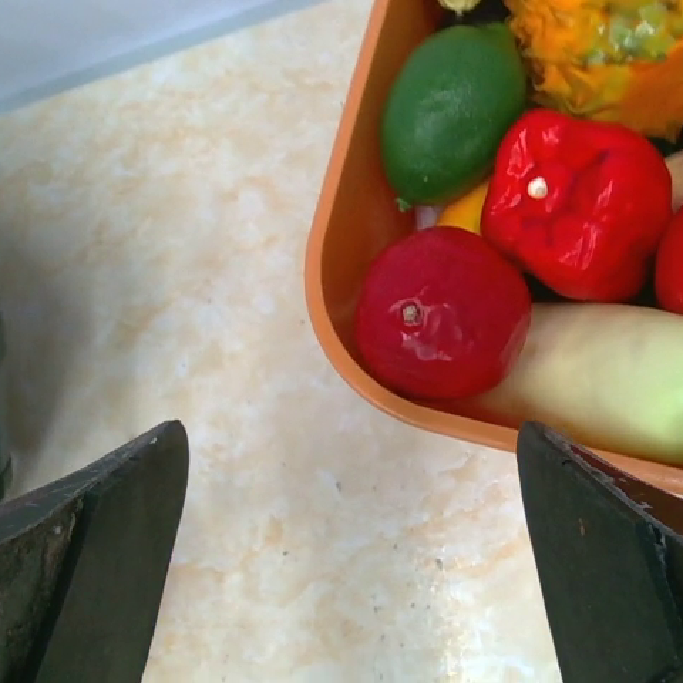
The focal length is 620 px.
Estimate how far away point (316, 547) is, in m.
0.422
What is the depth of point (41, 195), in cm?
56.7
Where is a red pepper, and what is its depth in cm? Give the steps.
Position in the image: (575, 214)
Opposite edges: (489, 184), (663, 229)
Apparent size = √((663 − 489)² + (229 − 184)²) = 180 px
True size ≈ 7.4 cm
Distance from the camera = focal length × true size / apparent size = 620 × 7.4 / 180 = 25.5 cm
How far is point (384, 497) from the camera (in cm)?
41.5
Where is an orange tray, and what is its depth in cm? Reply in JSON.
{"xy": [362, 221], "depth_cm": 29.9}
